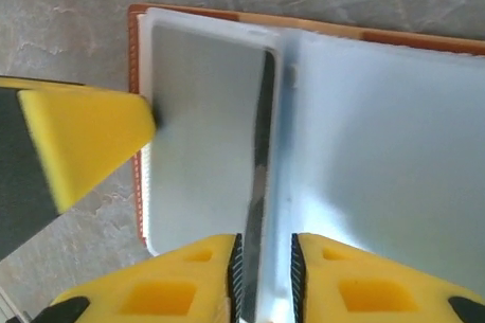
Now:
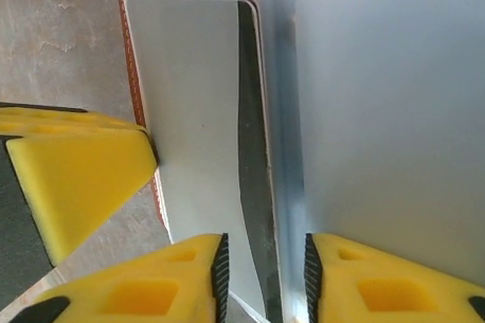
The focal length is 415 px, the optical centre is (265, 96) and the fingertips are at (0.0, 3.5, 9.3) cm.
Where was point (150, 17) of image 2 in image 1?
[174, 44]
